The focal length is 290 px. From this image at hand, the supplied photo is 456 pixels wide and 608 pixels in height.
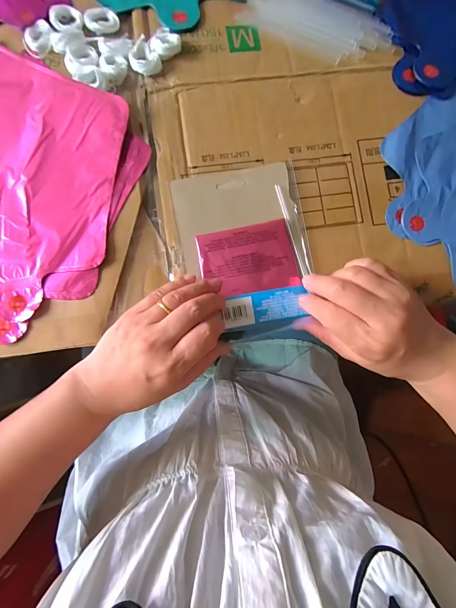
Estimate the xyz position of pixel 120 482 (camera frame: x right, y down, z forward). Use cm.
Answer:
(-10.4, 17.2, 28.3)

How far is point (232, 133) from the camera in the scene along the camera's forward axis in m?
0.294

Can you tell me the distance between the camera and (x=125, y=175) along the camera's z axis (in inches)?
11.10

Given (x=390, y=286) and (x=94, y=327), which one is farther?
(x=94, y=327)

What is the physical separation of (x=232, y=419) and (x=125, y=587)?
0.585ft

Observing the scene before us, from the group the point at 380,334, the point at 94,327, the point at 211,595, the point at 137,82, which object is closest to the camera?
the point at 211,595

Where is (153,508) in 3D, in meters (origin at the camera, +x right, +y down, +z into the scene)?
(-0.056, 0.152, 0.218)

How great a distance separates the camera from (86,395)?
0.731 feet

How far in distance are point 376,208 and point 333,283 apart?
0.123 m

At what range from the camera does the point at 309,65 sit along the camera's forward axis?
30.4cm

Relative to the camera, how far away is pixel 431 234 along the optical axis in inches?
11.45

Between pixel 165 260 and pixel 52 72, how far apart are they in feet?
0.711

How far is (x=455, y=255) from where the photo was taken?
29.3 cm

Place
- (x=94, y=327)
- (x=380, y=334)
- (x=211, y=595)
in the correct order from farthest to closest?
(x=94, y=327), (x=380, y=334), (x=211, y=595)

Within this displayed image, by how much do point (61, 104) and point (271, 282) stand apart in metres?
0.265

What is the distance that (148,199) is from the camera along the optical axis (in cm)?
28.5

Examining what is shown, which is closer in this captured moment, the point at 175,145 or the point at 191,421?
the point at 175,145

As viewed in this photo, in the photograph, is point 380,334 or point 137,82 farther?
point 137,82

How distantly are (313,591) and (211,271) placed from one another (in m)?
0.230

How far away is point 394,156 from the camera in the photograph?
0.298 m

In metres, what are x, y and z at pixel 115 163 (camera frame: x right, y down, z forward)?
(-0.107, -0.134, 0.279)

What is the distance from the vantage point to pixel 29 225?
0.893 ft

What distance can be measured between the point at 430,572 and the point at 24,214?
421 millimetres
